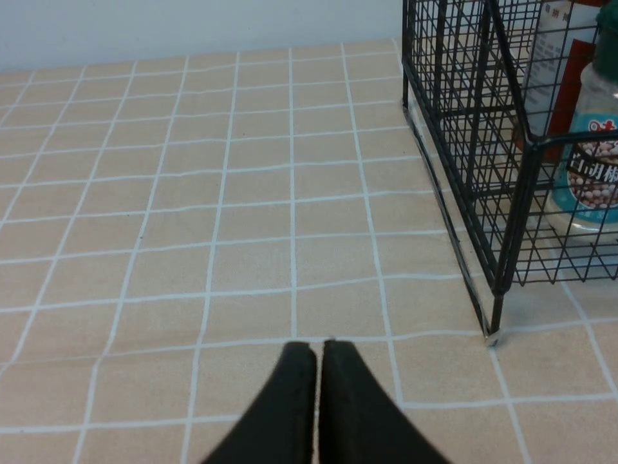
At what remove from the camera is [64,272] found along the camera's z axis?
0.343 meters

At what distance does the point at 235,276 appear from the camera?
33.0 centimetres

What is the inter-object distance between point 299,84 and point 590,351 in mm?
322

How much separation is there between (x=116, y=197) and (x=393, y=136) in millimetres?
201

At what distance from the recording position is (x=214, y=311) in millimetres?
311

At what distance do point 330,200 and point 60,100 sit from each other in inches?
11.01

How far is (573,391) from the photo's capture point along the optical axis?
261 mm

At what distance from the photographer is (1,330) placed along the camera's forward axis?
1.024 feet

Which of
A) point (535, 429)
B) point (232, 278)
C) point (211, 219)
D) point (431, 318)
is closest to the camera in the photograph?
point (535, 429)

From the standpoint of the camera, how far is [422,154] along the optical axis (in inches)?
16.02

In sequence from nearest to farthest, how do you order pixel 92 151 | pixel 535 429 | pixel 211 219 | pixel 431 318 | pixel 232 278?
pixel 535 429, pixel 431 318, pixel 232 278, pixel 211 219, pixel 92 151

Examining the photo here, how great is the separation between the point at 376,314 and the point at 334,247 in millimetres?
57

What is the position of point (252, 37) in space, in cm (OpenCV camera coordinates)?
(-5.4, -18.6, 55.8)

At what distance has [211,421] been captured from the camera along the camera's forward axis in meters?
0.262

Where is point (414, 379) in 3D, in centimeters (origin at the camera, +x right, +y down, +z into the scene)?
(4.9, 6.9, 27.1)

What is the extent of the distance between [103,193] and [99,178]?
0.020m

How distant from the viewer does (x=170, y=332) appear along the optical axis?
302 millimetres

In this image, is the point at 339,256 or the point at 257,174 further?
the point at 257,174

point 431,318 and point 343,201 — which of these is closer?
point 431,318

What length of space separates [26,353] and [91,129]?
222 mm

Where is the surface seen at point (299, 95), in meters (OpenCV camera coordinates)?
(-0.008, -0.114, 0.485)

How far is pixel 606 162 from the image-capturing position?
0.264 metres

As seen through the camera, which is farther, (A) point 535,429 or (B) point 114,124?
(B) point 114,124
